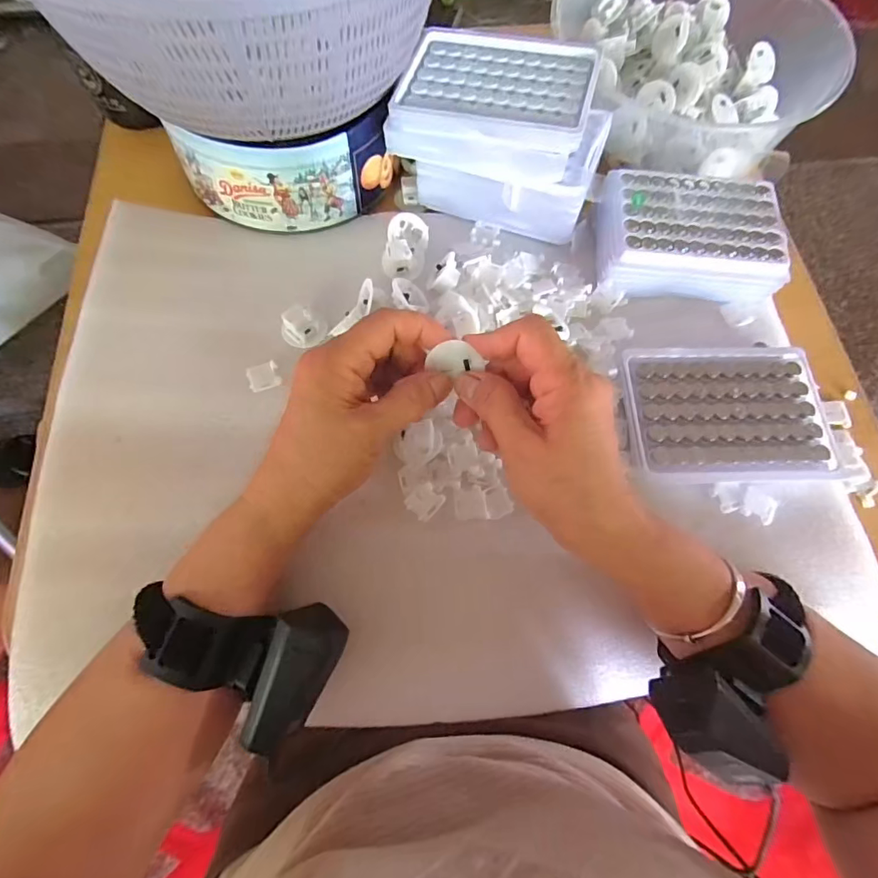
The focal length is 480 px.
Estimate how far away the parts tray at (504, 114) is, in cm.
34.2
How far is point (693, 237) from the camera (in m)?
0.348
